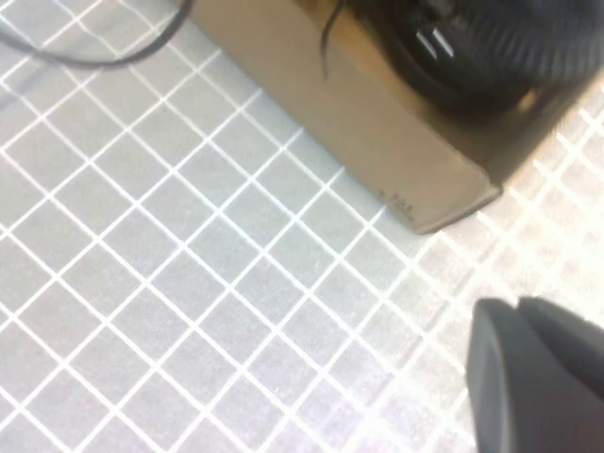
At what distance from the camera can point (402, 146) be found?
1.289ft

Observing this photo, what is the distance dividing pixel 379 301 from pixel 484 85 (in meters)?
0.20

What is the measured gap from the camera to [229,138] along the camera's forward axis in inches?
18.22

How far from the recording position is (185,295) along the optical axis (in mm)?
424

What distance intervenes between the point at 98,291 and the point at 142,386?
0.07 metres

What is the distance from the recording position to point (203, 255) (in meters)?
0.43

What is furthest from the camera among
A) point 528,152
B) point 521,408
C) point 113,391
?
point 113,391

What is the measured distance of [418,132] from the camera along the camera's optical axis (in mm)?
369

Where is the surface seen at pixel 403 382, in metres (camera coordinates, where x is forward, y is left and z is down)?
(0.441, -0.085, 0.116)

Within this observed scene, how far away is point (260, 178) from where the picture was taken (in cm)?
45.9

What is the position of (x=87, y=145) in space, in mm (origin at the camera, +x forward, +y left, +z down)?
(436, 158, -67)

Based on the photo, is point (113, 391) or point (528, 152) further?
point (113, 391)

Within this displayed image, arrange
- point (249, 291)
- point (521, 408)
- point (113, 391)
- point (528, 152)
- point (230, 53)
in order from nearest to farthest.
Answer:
1. point (521, 408)
2. point (528, 152)
3. point (113, 391)
4. point (249, 291)
5. point (230, 53)

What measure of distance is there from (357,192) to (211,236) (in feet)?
0.42

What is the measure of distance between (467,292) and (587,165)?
177 millimetres

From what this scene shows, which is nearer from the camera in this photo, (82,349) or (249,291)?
(82,349)

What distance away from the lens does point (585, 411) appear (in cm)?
7.4

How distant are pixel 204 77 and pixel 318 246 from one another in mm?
169

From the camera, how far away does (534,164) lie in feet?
1.69

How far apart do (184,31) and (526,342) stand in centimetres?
44.4

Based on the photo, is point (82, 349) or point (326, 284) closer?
point (82, 349)

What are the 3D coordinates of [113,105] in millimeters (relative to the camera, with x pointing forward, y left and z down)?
(448, 141, -100)

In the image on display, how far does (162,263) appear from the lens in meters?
0.43
